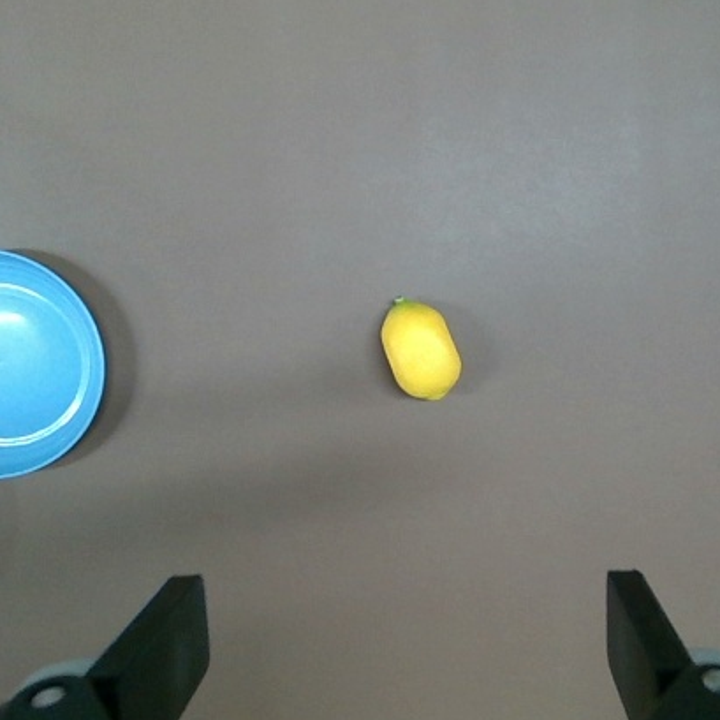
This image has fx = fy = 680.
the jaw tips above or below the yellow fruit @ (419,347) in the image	Below.
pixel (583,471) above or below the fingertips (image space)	Above.
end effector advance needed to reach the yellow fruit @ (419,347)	398mm.
